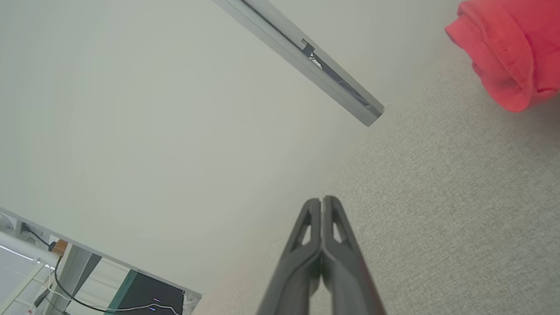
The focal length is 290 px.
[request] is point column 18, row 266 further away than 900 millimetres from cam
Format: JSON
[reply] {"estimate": true}
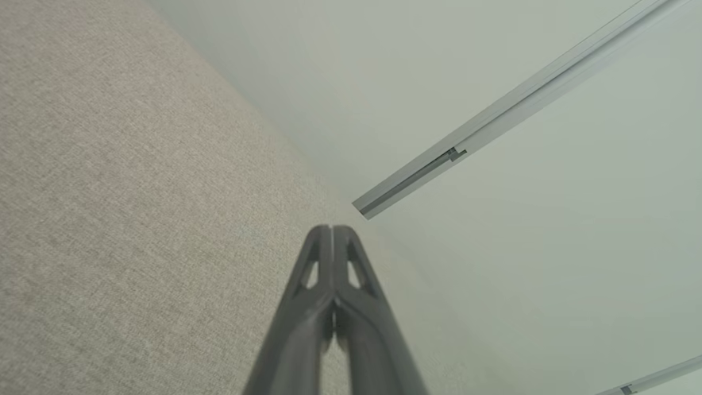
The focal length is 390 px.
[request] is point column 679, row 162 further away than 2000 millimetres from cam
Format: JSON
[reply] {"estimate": false}
